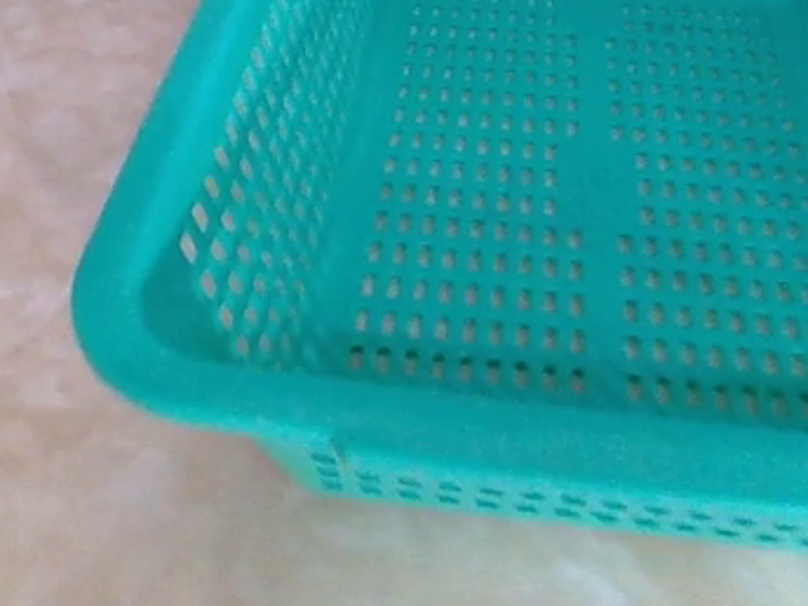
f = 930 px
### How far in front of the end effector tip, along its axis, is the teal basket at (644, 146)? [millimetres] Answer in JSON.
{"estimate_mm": 267}

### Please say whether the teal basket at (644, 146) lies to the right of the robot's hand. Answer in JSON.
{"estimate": true}

